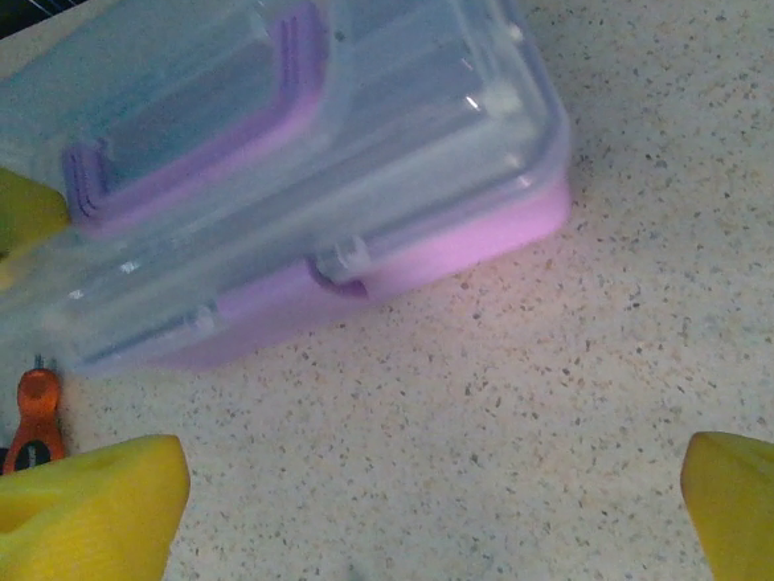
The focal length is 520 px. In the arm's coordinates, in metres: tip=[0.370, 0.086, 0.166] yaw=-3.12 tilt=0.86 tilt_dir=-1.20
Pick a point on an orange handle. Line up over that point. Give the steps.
Orange handle: pixel (37, 416)
Going straight down, the gripper lands at: (563, 451)
Error right in the image ≈ -0.341 m
Error up in the image ≈ 0.024 m
Image right, in the arm's axes = (cos(yaw), sin(yaw)) = (cos(-3.12), sin(-3.12)) = (-1.000, -0.022)
Image up, in the arm's axes = (-sin(yaw), cos(yaw)) = (0.022, -1.000)
Move = error right × image right + error up × image up = -0.341 × (-1.000, -0.022) + 0.024 × (0.022, -1.000) = (0.342, -0.016) m
Goal = tip + move = (0.370, 0.086) + (0.342, -0.016) = (0.712, 0.070) m
Distance to move = √(0.342² + (-0.016)²) = 0.342 m
Already lined up (within 0.02 m)? 0.342 ≥ 0.02, so no
